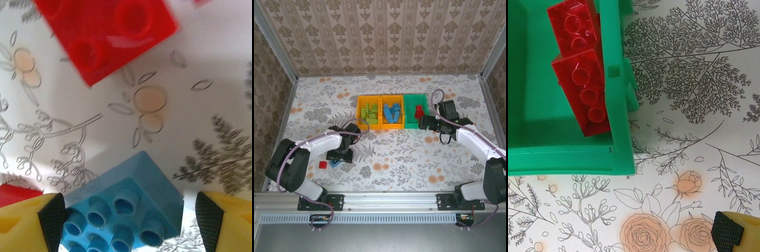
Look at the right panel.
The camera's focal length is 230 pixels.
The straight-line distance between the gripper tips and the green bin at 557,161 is 8 centimetres.
